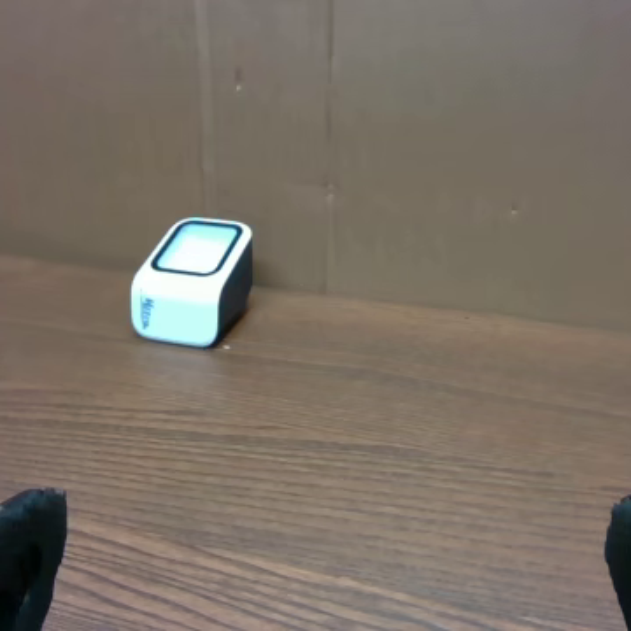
### How wide must the gripper open to fit around the scanner?
10.8 centimeters

### Say the depth of the scanner.
51.8 centimeters

